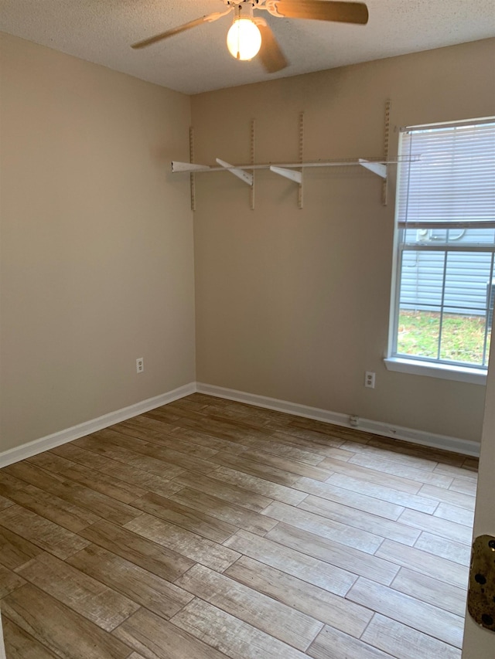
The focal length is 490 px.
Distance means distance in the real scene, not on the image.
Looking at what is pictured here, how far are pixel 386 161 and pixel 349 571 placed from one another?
8.44ft

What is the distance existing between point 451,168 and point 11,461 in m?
3.46

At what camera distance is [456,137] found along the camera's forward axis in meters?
3.13

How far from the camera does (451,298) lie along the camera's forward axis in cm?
331

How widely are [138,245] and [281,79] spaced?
66.7 inches

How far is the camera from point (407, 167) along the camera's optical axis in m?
3.33

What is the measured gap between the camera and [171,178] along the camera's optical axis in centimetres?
416

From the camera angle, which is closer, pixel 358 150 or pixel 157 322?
pixel 358 150

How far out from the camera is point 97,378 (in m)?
3.72

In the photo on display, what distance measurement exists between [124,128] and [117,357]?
1.76m

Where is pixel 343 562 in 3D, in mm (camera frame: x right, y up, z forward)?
(446, -1082, 2258)

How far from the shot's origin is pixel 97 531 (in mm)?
2486

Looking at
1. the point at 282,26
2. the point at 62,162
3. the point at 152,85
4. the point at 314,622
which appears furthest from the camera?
the point at 152,85

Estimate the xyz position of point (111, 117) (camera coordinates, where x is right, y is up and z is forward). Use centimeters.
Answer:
(-100, 157, 360)

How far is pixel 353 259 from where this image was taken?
3.61m

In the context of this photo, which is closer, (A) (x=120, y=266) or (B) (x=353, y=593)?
(B) (x=353, y=593)

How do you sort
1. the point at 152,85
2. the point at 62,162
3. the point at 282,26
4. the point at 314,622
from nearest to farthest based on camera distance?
the point at 314,622 < the point at 282,26 < the point at 62,162 < the point at 152,85

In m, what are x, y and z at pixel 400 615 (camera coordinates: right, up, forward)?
(0.61, -1.14, 1.95)

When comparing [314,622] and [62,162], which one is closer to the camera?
[314,622]

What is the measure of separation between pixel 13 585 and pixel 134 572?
51 cm

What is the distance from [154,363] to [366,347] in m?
1.79

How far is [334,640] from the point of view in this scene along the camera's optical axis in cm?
182

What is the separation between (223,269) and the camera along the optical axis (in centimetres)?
431
